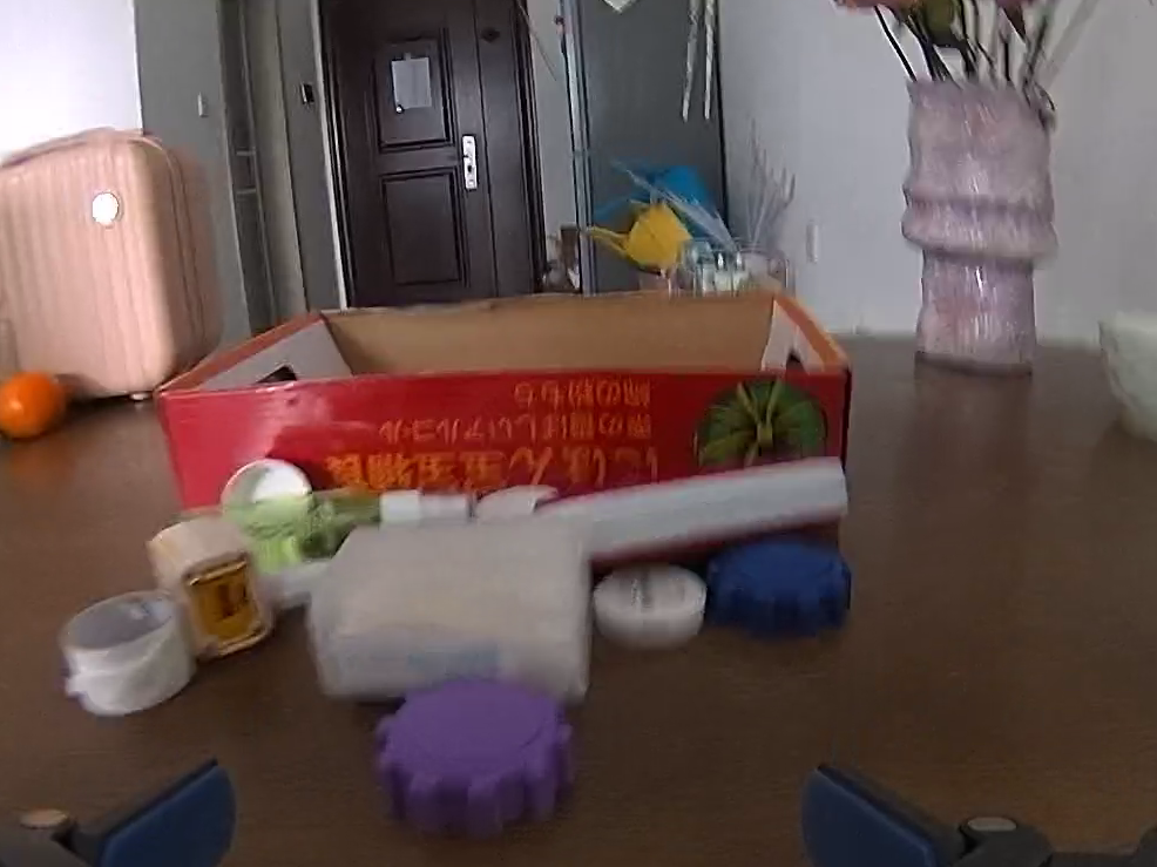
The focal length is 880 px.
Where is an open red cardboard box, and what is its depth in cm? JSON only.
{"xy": [506, 408], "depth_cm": 37.4}
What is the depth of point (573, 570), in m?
0.267
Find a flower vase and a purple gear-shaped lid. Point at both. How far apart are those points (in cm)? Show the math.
Flower vase: at (975, 231), depth ≈ 57.6 cm
Purple gear-shaped lid: at (476, 752), depth ≈ 21.9 cm
Difference in the image plane ≈ 47.4 cm
Depth difference = 57.6 - 21.9 = 35.7 cm
Straight-line distance = √(difference in the image plane² + depth difference²) = √(47.4² + 35.7²) = 59.3 cm
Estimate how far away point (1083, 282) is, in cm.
74.8
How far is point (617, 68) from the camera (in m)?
2.756
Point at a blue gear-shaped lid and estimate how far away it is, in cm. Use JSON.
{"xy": [776, 587], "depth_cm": 29.0}
